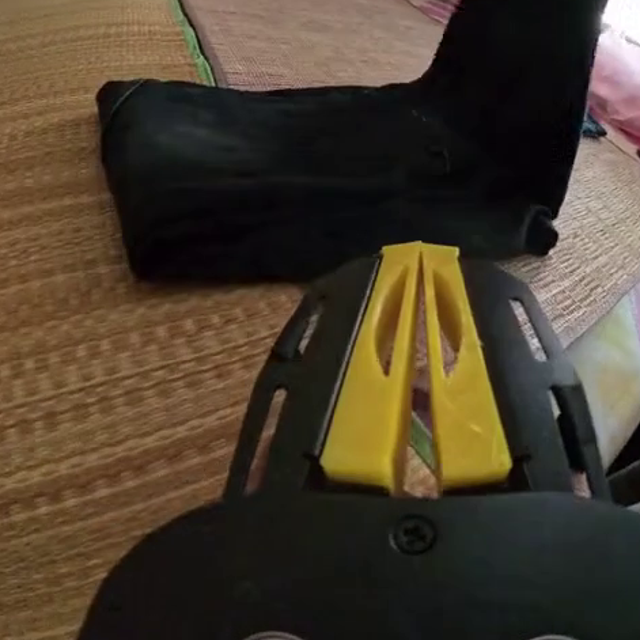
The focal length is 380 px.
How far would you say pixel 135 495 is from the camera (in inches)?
9.33

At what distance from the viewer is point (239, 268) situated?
0.348m

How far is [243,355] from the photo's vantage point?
31.3 centimetres

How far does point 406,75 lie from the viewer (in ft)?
2.539

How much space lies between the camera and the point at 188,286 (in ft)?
1.099

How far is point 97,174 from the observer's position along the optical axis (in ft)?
1.227

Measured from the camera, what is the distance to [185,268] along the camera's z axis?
334 mm

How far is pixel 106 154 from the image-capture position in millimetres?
368

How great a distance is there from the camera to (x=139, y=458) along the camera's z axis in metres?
0.251
